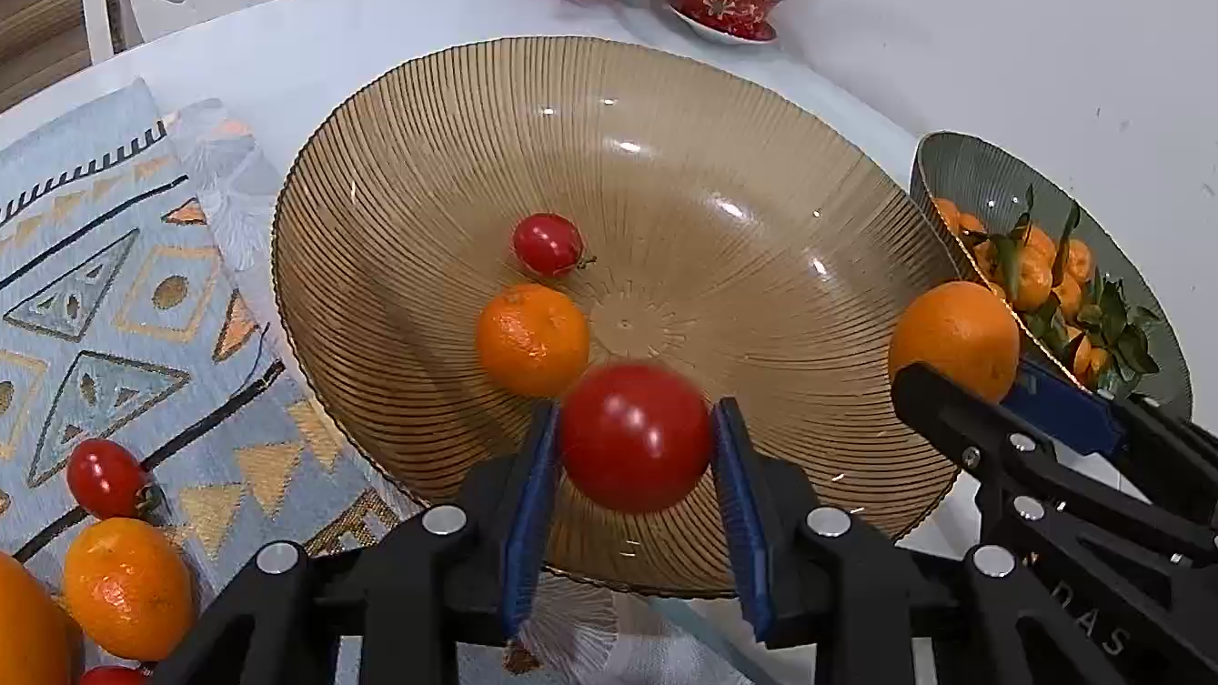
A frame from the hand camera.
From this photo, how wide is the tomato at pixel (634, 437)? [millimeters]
31
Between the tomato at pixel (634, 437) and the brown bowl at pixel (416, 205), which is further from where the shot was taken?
brown bowl
